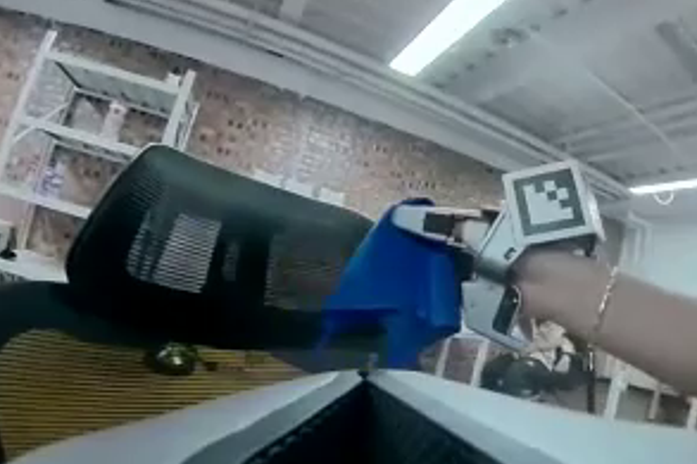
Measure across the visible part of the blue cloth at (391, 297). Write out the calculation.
Real span ≈ 12.2 cm
Opposite edges: (348, 264), (442, 337)
Apparent span = sqrt((442 - 348)^2 + (337 - 264)^2) = 119 px
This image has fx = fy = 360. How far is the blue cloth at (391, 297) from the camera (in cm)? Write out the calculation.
Depth = focal length * real span / apparent span = 360 * 12.2 / 119 = 36.9 cm
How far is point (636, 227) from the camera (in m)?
4.15
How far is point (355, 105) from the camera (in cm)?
311.7
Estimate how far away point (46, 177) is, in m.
1.77
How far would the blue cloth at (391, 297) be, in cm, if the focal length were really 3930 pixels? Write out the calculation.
Depth = focal length * real span / apparent span = 3930 * 12.2 / 119 = 402.9 cm
